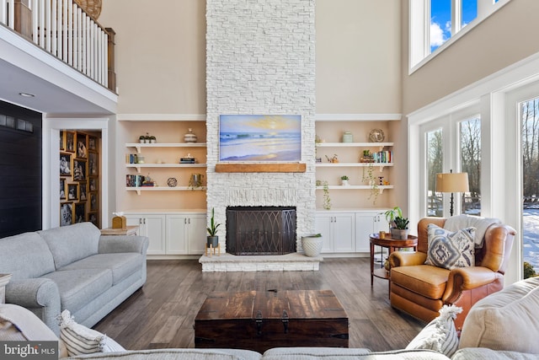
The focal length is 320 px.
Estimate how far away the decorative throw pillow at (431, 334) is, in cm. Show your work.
Edge pixels: (455, 305), (446, 356)
Actual span ≈ 17.4 cm
Apparent span = √((455 − 446)² + (356 − 305)²) = 52 px
Distance = focal length × actual span ÷ apparent span = 320 × 17.4 ÷ 52 = 107.1 cm
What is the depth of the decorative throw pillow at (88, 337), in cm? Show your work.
Edge pixels: (62, 311), (124, 351)
Actual span ≈ 25.1 cm
Apparent span = √((124 − 62)² + (351 − 311)²) = 74 px
Distance = focal length × actual span ÷ apparent span = 320 × 25.1 ÷ 74 = 108.5 cm
